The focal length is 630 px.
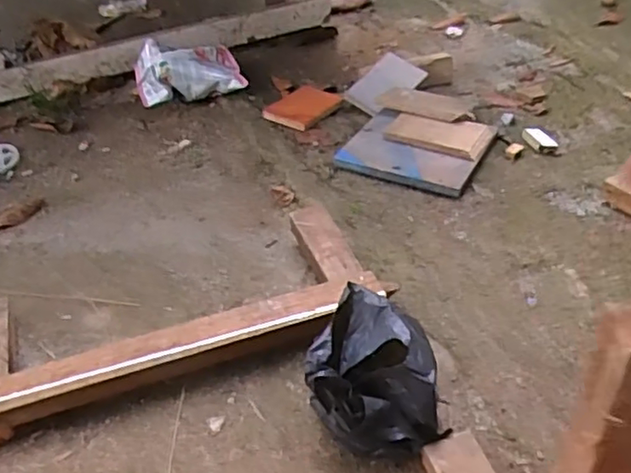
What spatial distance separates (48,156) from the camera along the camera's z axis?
4.405ft

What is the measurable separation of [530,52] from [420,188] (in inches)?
25.43

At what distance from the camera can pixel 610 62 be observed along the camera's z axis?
1.49 meters

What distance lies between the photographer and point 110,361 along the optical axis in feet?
2.70

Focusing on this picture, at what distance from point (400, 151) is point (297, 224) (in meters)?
0.30

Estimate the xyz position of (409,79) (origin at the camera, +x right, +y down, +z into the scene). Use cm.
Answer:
(20.8, -35.1, 142.1)

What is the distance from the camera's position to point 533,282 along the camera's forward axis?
96.7cm

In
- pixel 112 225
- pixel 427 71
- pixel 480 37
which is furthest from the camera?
pixel 480 37

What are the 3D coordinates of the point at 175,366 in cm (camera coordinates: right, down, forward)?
(-18.5, 17.2, 82.2)

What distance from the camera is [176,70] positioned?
54.93 inches

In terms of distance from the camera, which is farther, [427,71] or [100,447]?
[427,71]

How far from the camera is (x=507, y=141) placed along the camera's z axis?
49.36 inches

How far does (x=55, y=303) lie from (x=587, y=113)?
108.3 cm

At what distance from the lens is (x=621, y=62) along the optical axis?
1.49 m

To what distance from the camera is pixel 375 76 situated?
142.5 cm

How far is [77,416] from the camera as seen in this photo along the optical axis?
0.82 meters

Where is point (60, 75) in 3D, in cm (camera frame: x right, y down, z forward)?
(-63.1, -39.9, 152.1)

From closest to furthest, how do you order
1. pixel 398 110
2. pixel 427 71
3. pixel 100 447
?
pixel 100 447 → pixel 398 110 → pixel 427 71

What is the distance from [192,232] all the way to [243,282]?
0.17m

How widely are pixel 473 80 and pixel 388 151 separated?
0.43 m

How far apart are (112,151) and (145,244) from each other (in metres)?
0.36

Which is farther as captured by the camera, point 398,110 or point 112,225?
point 398,110

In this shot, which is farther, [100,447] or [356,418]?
[100,447]
